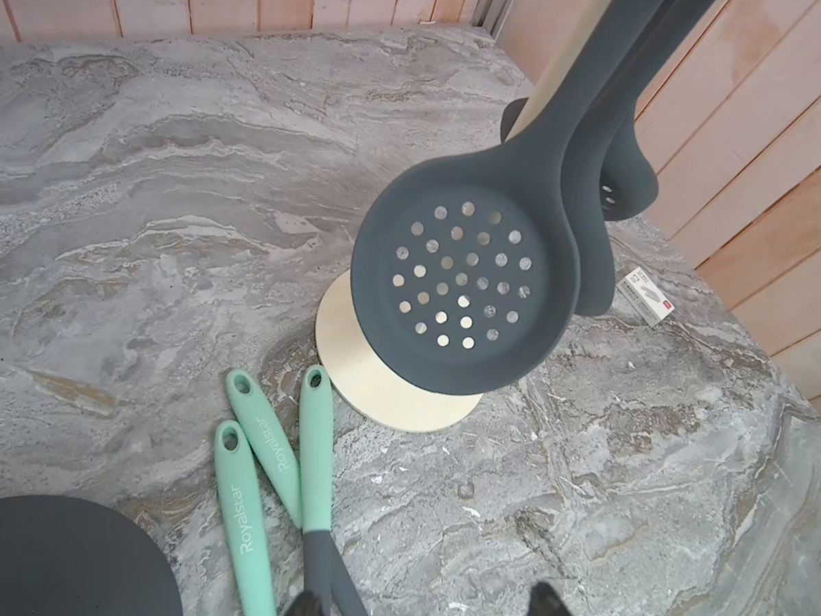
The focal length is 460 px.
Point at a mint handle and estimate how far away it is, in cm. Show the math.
Pixel: (258, 420)
Endpoints: (232, 370), (301, 507)
Size in the image = √((301 − 232)² + (507 − 370)²) = 153 px
Physical size ≈ 9.2 cm
Distance from the camera = focal length × physical size / size in the image = 460 × 9.2 / 153 = 27.7 cm
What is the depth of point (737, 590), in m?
0.355
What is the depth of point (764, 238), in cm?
53.8
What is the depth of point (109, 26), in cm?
40.5
